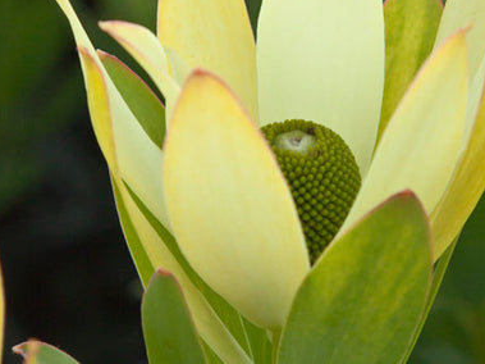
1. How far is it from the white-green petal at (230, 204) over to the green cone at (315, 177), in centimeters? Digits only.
2.6
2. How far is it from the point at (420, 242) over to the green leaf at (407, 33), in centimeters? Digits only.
5.3
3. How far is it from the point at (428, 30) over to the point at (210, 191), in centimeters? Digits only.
6.0
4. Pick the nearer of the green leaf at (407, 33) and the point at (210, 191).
point at (210, 191)
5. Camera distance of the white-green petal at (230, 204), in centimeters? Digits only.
21.0
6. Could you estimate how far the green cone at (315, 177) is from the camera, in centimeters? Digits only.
23.3
